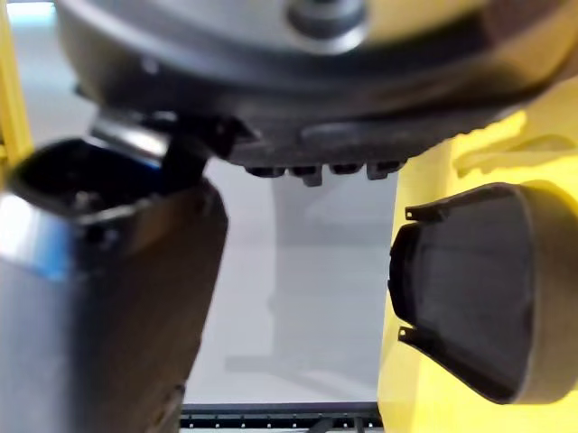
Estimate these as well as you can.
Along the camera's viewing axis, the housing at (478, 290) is 0.197 m out.
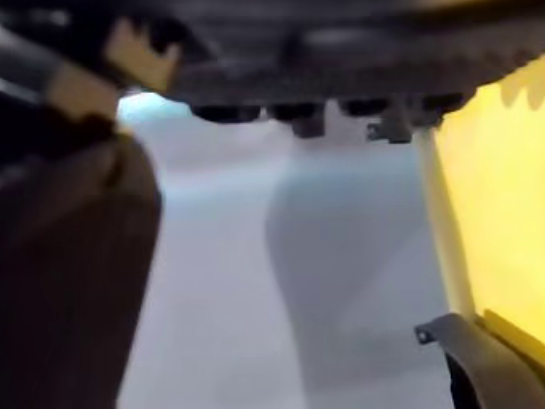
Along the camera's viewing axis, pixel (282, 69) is 0.067 m out.
